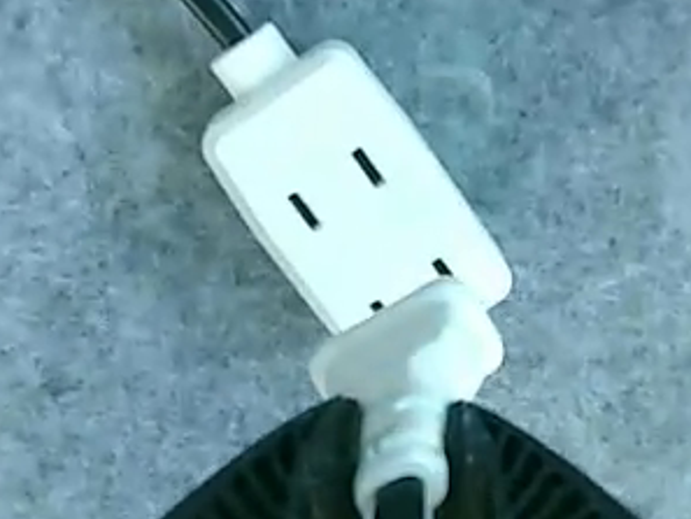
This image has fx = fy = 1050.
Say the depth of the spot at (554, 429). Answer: 19.4 centimeters
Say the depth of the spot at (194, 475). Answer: 19.3 centimeters
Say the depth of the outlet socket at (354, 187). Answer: 16.1 centimeters
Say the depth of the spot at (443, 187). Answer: 16.2 centimeters
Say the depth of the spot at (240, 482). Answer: 11.1 centimeters
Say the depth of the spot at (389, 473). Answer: 11.8 centimeters
